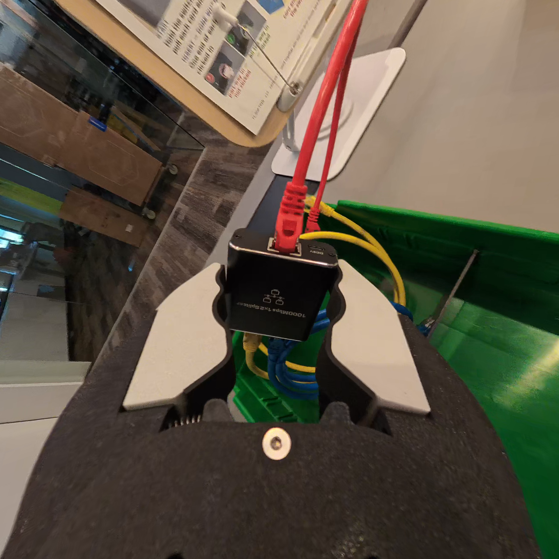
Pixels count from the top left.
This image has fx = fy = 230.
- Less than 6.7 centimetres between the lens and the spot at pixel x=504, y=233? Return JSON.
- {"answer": false}
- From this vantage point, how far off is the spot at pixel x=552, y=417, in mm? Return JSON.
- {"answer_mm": 168}
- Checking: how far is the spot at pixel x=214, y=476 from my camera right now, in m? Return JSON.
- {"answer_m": 0.044}
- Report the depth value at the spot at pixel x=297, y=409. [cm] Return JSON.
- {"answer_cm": 24.2}
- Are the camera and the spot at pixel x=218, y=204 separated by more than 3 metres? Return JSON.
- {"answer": false}
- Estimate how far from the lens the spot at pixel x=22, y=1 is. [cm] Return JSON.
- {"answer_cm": 257.5}
